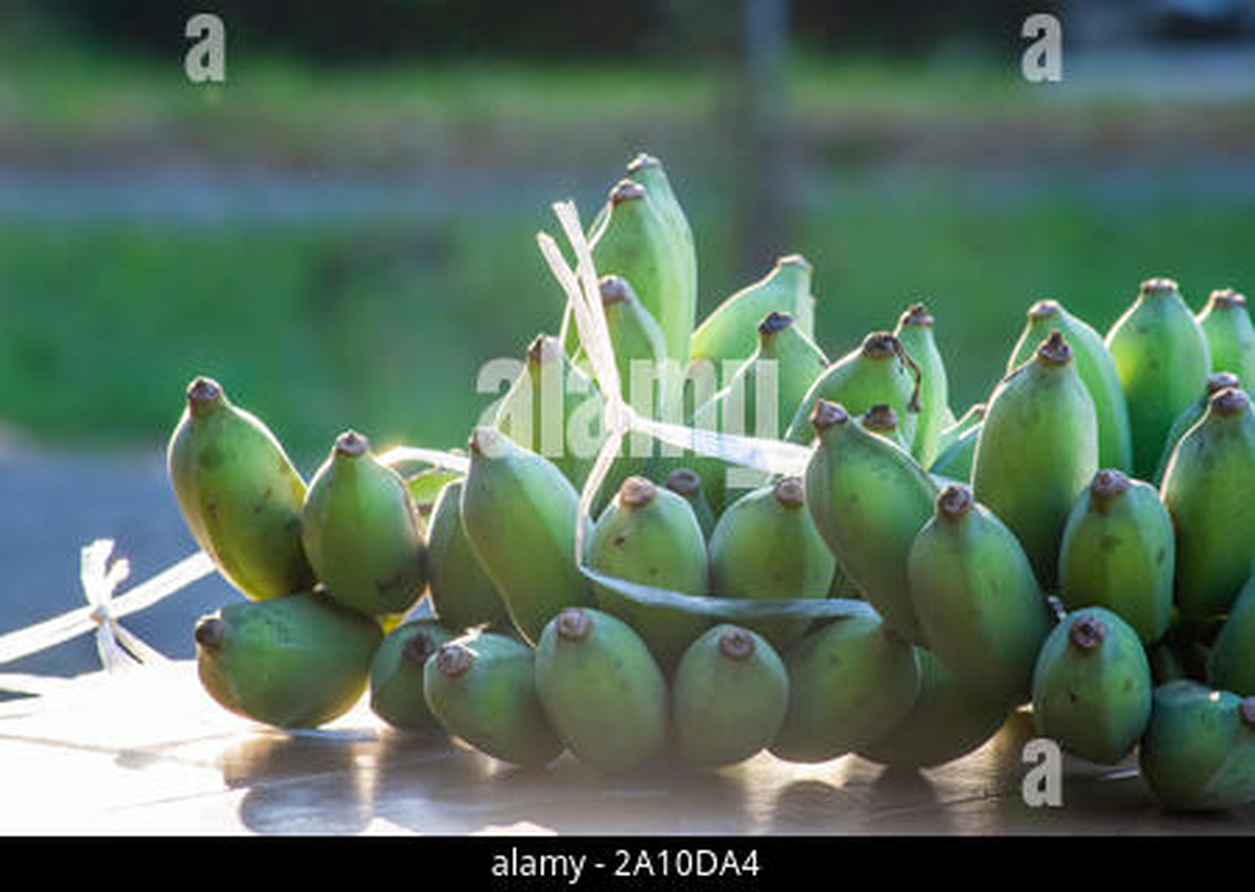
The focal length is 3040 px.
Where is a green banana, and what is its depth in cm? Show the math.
Location: (1038, 452)
Edges: (1044, 586), (1052, 333)
Size in pixels = √((1052 − 1044)² + (586 − 333)²) = 253 px
Real size ≈ 10.0 cm
Depth = focal length × real size / size in pixels = 3040 × 10.0 / 253 = 120.2 cm
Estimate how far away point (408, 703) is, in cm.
130.2
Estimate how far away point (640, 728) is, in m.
1.20
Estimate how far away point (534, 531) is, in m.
1.23
